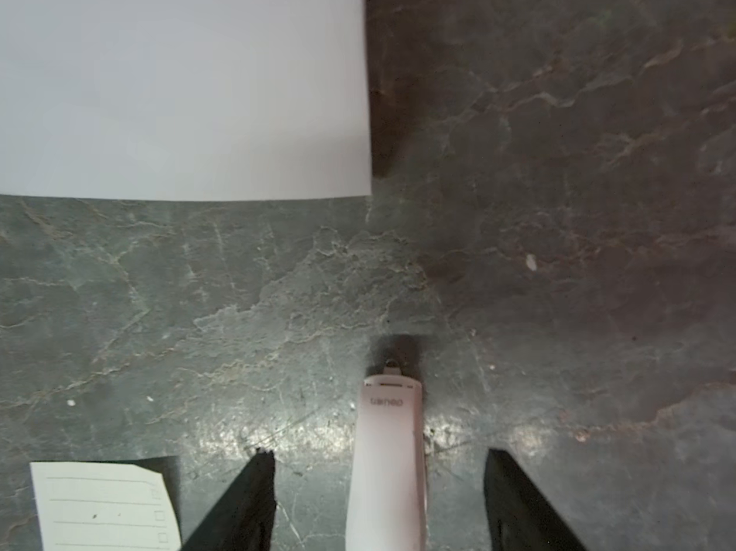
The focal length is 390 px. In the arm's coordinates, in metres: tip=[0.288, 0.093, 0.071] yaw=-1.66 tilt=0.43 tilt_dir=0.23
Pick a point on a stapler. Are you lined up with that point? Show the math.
Stapler: pixel (388, 488)
Going straight down, the gripper lands at: (393, 408)
Gap right in the image: about 0.000 m
Gap up in the image: about -0.021 m
Image right, in the arm's axes = (cos(yaw), sin(yaw)) = (cos(-1.66), sin(-1.66)) = (-0.089, -0.996)
Image up, in the arm's axes = (-sin(yaw), cos(yaw)) = (0.996, -0.089)
Move = gap right * image right + gap up * image up = 0.000 * (-0.089, -0.996) + (-0.021) * (0.996, -0.089) = (-0.021, 0.002) m
New position = tip + move = (0.288, 0.093) + (-0.021, 0.002) = (0.267, 0.095) m
Distance to move = sqrt((-0.021)^2 + 0.002^2) = 0.021 m
Lined up (within 0.02 m)? 0.021 >= 0.02, so no
